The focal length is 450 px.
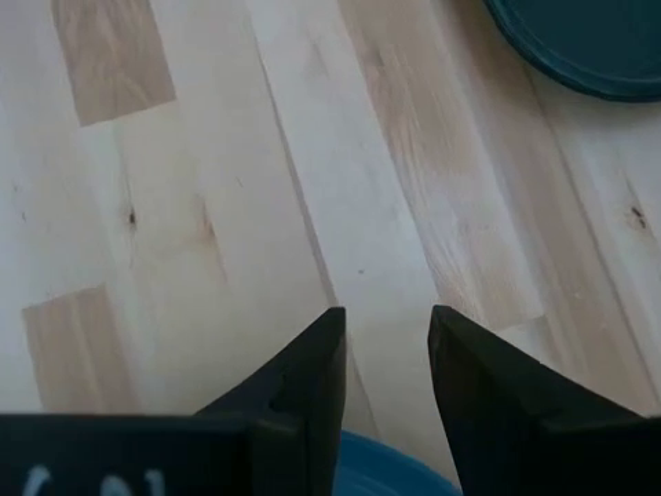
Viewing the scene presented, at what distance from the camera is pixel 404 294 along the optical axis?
19.3cm

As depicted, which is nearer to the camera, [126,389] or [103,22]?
[126,389]

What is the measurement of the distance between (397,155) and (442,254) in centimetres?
4.9

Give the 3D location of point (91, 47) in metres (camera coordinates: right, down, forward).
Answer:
(-0.111, -0.093, 0.210)

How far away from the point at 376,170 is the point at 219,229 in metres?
0.074

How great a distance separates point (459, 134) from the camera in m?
0.202

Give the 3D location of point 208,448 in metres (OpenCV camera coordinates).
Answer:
(-0.009, 0.015, 0.034)

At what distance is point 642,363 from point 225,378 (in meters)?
0.180

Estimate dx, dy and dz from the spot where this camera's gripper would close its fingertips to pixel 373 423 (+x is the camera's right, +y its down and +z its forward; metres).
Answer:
(0.004, 0.055, 0.078)

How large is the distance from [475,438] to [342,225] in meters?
0.131

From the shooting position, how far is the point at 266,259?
19.6cm

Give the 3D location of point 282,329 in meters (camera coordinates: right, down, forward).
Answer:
(-0.020, 0.035, 0.192)

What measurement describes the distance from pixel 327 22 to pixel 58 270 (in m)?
0.165

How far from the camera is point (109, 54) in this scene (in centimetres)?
21.0

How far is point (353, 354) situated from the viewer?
190 millimetres

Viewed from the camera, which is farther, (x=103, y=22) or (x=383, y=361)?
(x=103, y=22)

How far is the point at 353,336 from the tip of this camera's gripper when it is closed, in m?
0.085

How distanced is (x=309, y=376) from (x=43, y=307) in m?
0.174

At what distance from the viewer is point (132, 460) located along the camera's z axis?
0.035 m

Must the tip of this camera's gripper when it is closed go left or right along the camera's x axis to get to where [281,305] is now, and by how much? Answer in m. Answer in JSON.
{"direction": "left", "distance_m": 0.036}

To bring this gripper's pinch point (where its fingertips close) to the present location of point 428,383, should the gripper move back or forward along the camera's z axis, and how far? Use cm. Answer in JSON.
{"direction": "forward", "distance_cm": 7.9}

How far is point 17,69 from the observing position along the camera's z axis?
21.0cm

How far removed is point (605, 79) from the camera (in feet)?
0.613

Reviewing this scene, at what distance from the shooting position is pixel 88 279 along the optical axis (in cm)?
19.6
